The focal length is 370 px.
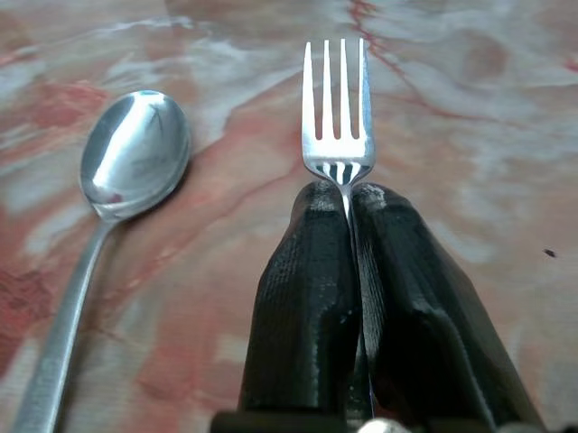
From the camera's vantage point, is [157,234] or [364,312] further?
[157,234]

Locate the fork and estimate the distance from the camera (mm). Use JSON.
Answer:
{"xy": [339, 153], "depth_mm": 132}

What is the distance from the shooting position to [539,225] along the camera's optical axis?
12.3 centimetres

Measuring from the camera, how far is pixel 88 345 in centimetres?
9.8

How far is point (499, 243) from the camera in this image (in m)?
0.118

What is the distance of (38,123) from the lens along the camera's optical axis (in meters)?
0.173

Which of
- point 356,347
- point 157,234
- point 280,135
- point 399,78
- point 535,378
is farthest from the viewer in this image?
point 399,78

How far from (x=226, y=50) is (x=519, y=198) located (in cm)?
17.8

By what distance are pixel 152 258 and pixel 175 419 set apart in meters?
0.050

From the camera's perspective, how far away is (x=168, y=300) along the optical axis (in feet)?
0.353

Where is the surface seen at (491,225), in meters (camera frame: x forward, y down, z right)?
(0.123, 0.005, 0.069)

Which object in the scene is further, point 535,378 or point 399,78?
point 399,78

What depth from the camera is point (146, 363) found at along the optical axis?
0.095 m

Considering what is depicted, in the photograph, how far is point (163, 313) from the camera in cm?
10.5

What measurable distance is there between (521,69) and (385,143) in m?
0.110

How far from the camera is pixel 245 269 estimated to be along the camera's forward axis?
11.4 centimetres

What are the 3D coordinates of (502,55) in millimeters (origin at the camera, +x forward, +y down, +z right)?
(207, -89, 123)
